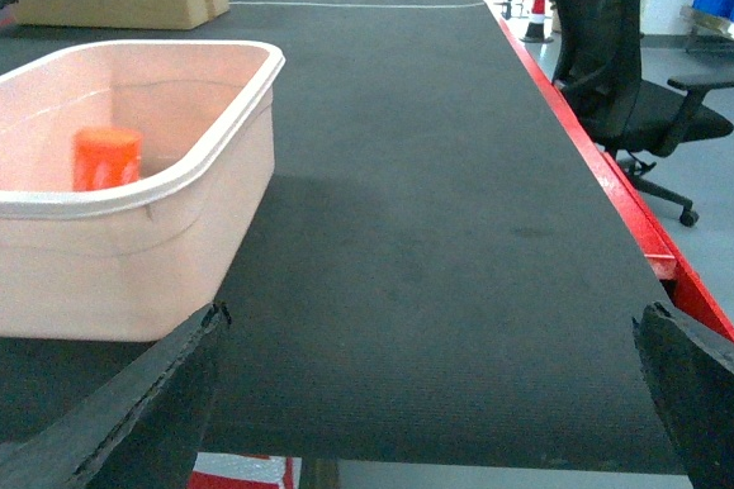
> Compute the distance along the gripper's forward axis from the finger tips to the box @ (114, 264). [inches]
I'd say 6.7 inches.
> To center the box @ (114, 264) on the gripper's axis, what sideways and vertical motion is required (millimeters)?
Move 176 millimeters left and 117 millimeters down.
